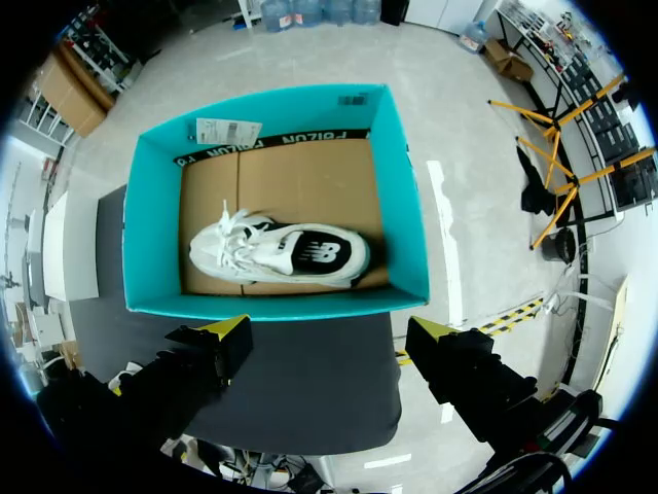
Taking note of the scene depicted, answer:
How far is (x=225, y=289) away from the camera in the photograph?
13.83 inches

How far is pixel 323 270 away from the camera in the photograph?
310 mm

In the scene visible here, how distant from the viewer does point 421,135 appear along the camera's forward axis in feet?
3.994

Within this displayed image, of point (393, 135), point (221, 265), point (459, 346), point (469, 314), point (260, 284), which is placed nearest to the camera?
point (459, 346)

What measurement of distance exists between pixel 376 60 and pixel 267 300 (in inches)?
74.11

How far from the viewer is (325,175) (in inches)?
14.67

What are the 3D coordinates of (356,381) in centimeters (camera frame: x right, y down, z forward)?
(4.7, 25.6, 34.2)

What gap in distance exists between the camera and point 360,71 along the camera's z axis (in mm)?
1253

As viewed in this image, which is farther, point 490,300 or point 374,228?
point 490,300

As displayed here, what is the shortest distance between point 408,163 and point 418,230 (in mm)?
75

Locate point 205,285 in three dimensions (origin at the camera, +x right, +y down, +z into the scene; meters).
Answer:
(-0.233, 0.079, 0.351)

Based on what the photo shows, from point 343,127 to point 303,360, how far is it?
414mm

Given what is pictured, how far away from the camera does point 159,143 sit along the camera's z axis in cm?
27.1

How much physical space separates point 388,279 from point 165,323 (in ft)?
1.549

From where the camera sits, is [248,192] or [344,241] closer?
[344,241]

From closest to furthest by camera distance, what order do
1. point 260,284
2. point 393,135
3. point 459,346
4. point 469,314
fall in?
point 459,346
point 393,135
point 260,284
point 469,314

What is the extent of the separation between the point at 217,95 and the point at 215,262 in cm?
116.2

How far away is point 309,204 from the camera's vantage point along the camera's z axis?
1.210 feet

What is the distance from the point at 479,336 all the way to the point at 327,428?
443 millimetres

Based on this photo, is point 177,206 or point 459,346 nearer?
point 459,346

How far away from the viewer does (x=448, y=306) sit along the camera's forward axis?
112.2 centimetres

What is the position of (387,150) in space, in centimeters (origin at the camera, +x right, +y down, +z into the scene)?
(8.0, -13.1, 28.5)

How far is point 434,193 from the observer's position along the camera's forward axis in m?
1.183
